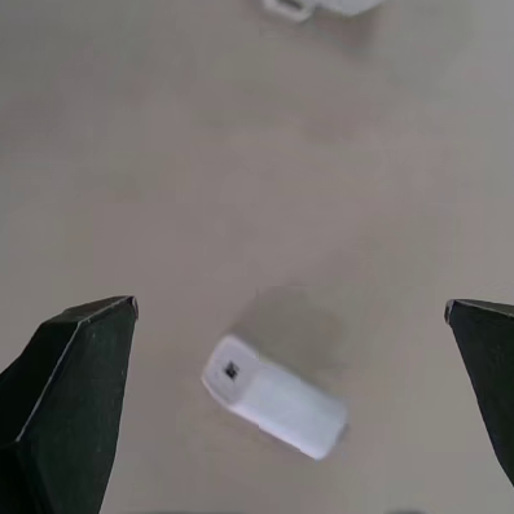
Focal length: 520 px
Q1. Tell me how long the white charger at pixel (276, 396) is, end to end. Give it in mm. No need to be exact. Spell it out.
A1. sixty-one millimetres

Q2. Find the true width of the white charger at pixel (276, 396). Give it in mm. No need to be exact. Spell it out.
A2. twenty-four millimetres

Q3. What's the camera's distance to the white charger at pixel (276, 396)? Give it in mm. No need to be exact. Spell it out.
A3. one hundred eighty-nine millimetres

